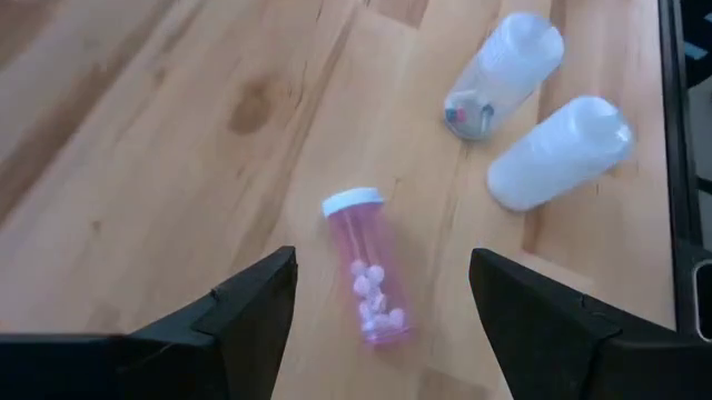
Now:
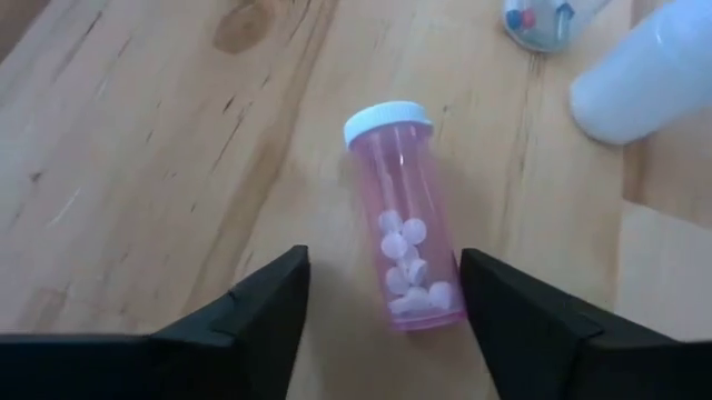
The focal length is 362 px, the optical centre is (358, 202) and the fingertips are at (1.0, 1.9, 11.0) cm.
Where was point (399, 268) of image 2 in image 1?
[367, 300]
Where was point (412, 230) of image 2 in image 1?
[374, 274]
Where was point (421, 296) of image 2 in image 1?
[383, 319]
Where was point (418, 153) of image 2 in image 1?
[376, 221]
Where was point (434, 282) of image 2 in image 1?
[392, 309]
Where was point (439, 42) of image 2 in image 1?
[396, 131]
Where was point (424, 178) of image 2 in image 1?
[377, 239]
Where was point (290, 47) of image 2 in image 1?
[286, 130]
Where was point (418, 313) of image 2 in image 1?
[382, 331]
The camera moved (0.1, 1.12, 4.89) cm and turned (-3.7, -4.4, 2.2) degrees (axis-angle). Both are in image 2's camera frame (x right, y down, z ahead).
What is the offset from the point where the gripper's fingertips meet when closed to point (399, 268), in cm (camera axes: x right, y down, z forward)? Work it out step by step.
Same point in image 1: (367, 300)
Lens distortion: small, but the parallax is too slight for a reliable depth
Depth ≈ 10.3 cm
Right of the camera = (x − centre x) × depth / focal length = (399 − 358) × 10.3 / 362 = 1.2 cm
Down from the camera = (y − centre y) × depth / focal length = (268 − 202) × 10.3 / 362 = 1.9 cm
From the fingertips = (right, down, depth) − fingertips = (1.2, 1.9, 10.3) − (1.0, 1.9, 11.0) = (0.2, 0.0, -0.7) cm
Would closing now pinch that exact spot? yes
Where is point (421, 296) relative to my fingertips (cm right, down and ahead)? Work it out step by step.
Same point in image 1: (383, 319)
Lens distortion: small
Without the rotation = (383, 319) rotated by (3.7, 4.4, -2.2) degrees = (414, 293)
Shift in x = 414 − 421 = -7 px, too small to triangulate
Depth ≈ 10.0 cm
Right of the camera = (x − centre x) × depth / focal length = (421 − 358) × 10.0 / 362 = 1.7 cm
Down from the camera = (y − centre y) × depth / focal length = (296 − 202) × 10.0 / 362 = 2.6 cm
From the fingertips = (right, down, depth) − fingertips = (1.7, 2.6, 10.0) − (1.0, 1.9, 11.0) = (0.7, 0.7, -1.0) cm
Would closing now pinch that exact spot? yes
